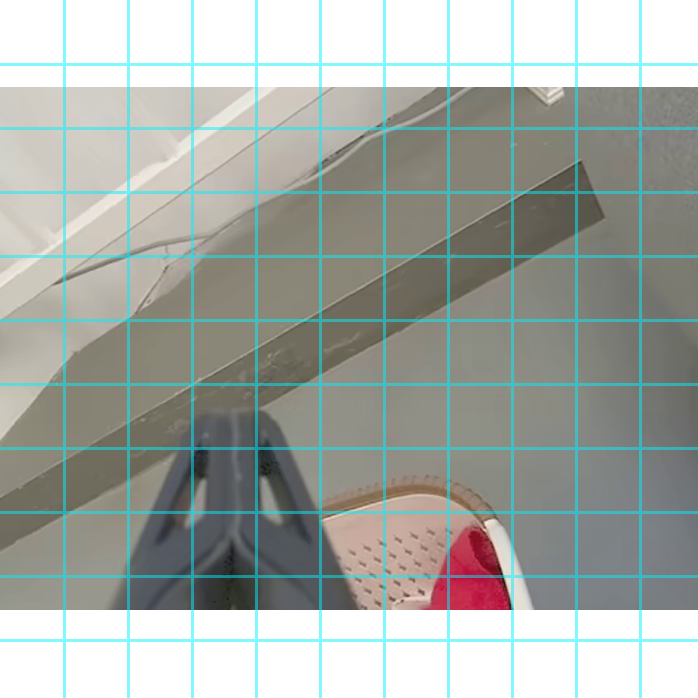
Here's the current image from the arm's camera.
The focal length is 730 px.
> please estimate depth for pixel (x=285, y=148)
Roughly 102.3 centimeters
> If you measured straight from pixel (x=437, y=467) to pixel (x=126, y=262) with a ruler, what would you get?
Roughly 64.7 centimeters
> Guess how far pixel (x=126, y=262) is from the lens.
Roughly 109.3 centimeters
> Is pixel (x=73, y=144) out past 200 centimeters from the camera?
Nope
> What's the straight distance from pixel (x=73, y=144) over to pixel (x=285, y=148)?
Roughly 30.2 centimeters
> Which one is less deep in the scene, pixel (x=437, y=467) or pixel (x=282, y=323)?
Pixel (x=437, y=467)
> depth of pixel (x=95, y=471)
Roughly 87.2 centimeters
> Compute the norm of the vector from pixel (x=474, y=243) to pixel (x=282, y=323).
Roughly 21.4 centimeters
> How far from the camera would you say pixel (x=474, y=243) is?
Roughly 76.6 centimeters
